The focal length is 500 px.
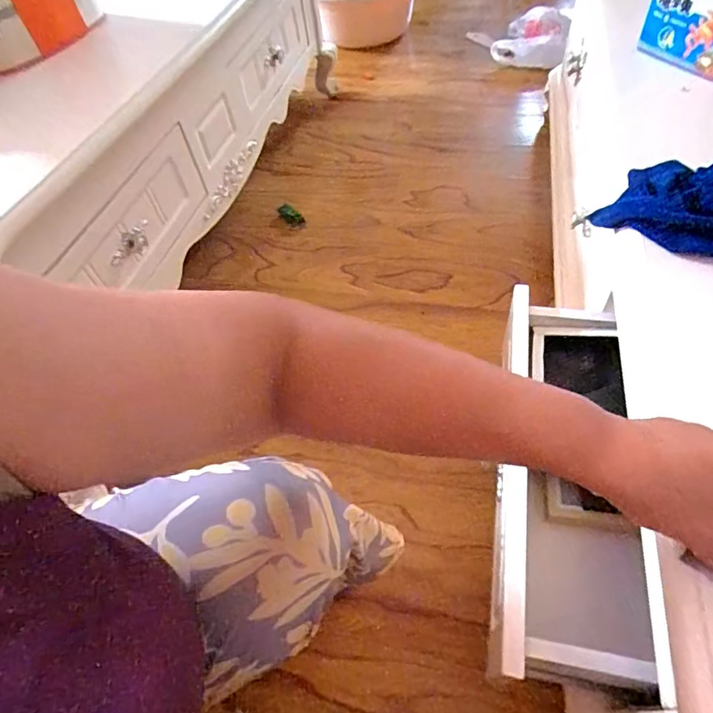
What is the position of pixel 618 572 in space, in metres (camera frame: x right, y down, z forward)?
(0.296, 0.240, 0.579)

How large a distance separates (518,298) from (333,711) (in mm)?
589

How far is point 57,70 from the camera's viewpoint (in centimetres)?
82.7

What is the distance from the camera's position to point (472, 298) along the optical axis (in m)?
1.03

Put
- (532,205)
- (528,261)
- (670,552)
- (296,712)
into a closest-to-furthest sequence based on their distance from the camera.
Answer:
(670,552)
(296,712)
(528,261)
(532,205)

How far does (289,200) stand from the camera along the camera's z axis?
1301 mm

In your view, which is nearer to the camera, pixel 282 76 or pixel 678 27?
pixel 678 27

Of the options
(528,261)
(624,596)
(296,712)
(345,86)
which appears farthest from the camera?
(345,86)

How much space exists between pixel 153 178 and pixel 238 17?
1.263 feet

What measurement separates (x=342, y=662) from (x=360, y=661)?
23 millimetres

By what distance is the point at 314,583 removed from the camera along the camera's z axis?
367mm

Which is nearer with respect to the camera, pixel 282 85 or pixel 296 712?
pixel 296 712

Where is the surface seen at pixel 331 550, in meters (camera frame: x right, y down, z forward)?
(-0.017, 0.136, 0.373)

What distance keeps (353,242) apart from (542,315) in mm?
582

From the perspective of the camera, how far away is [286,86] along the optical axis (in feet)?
3.59

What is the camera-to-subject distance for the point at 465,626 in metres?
0.72

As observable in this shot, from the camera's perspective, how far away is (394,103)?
148.5 centimetres

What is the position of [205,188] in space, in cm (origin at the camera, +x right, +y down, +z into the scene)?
(-29.7, -33.6, 97.4)

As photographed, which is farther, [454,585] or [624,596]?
[454,585]

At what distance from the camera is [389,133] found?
1389mm

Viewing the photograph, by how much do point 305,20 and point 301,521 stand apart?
3.951 ft

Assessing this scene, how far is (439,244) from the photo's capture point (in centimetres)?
113.6

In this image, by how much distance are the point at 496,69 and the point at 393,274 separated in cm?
91.4
